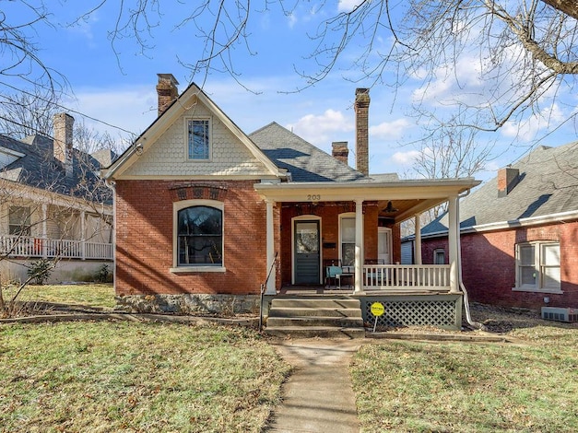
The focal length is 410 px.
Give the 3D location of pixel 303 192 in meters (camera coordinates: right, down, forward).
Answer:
(0.39, -0.64, 10.76)

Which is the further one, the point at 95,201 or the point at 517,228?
the point at 95,201

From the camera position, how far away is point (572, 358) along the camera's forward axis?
756cm

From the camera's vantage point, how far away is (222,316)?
35.7 feet

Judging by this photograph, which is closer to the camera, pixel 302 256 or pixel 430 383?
pixel 430 383

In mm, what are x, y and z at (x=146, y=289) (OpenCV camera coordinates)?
(-3966, 2034, 11460)

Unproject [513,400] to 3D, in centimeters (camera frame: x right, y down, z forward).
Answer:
(296, 242, 541)

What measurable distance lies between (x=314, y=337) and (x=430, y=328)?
304cm

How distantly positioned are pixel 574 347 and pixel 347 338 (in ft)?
15.4

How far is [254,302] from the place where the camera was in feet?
37.2

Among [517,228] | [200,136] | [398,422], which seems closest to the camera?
[398,422]

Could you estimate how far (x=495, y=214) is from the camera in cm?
1666

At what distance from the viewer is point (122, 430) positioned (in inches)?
175

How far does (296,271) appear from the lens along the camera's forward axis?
539 inches

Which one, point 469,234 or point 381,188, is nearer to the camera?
point 381,188

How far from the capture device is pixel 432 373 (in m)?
6.46

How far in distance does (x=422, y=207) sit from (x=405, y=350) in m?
6.37

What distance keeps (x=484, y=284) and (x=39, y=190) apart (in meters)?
18.0

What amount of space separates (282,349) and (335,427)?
11.9 ft

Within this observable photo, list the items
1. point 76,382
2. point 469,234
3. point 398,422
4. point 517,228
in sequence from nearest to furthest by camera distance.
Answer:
point 398,422 → point 76,382 → point 517,228 → point 469,234

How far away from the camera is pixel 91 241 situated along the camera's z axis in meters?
20.0

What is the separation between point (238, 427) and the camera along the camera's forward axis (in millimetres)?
4502

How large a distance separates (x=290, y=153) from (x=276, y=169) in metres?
3.12
